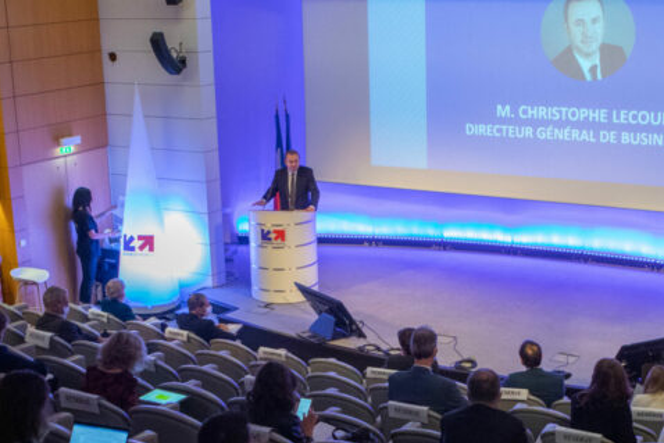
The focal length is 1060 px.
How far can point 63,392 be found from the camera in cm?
503

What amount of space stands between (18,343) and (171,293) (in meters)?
5.02

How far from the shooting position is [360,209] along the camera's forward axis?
14468 mm

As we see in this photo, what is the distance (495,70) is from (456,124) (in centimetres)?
84

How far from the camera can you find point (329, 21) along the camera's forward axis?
43.4 ft

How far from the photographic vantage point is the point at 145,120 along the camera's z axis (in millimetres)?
12736

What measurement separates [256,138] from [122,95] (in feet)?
5.87

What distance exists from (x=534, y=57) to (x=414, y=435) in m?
7.80

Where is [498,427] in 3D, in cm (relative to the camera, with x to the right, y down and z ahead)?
(70, 87, 443)

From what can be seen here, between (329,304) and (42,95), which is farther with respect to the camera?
(42,95)

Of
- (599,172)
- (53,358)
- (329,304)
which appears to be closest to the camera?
(53,358)

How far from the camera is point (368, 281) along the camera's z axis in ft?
40.8

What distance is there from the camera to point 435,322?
35.2 feet

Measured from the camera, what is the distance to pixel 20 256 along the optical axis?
38.8 ft

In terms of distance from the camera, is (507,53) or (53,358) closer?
(53,358)

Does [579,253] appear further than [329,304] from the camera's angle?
Yes

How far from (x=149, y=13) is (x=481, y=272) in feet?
16.1

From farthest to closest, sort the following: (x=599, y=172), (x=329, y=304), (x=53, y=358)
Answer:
(x=599, y=172) → (x=329, y=304) → (x=53, y=358)

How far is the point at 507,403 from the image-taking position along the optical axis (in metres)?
6.04

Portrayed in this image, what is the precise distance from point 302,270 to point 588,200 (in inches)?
130

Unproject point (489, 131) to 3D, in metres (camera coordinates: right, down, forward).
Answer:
(1.86, -1.06, 12.44)

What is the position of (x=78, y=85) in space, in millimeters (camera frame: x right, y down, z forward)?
(-2929, -1571, 12493)

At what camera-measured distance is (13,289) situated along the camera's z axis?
11744mm
